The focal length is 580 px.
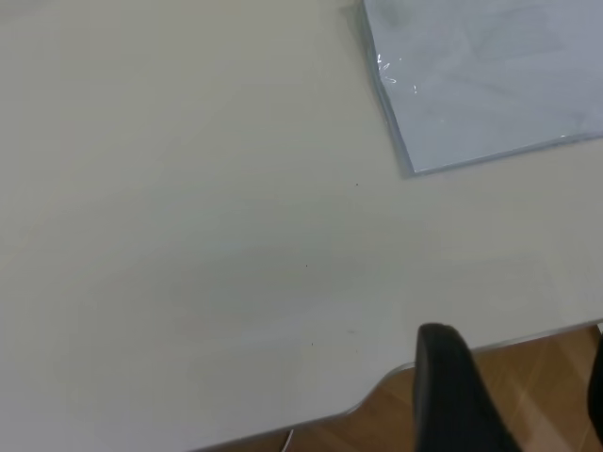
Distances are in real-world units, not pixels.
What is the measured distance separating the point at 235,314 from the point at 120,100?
10.16 inches

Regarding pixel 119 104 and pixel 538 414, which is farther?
pixel 538 414

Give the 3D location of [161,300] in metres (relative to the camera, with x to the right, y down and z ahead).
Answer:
(-0.125, 0.058, 0.493)

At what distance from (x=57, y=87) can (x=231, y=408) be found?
1.216 ft

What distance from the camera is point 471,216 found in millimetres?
533

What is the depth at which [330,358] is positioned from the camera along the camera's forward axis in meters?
0.474

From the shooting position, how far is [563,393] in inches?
55.60

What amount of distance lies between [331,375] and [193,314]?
126 mm

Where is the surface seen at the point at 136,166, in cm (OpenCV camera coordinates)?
(-16.3, -6.4, 55.1)

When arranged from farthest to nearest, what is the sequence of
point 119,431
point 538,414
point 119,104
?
point 538,414 → point 119,104 → point 119,431

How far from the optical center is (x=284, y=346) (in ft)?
1.567

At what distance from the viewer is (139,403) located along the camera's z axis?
45.6 cm

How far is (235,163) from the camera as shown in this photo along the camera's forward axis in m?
0.555

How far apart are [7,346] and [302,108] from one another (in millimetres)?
342

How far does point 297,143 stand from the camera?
56.6 centimetres

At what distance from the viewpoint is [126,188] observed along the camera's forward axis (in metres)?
0.540

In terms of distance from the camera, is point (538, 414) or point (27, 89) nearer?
point (27, 89)

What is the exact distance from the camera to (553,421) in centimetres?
138.5

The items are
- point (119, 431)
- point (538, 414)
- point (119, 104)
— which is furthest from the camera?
point (538, 414)

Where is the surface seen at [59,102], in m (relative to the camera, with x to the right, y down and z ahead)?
(-0.248, -0.131, 0.582)

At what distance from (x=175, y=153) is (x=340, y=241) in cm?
18.3

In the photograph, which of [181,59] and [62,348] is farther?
[181,59]

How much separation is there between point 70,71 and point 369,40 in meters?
0.313
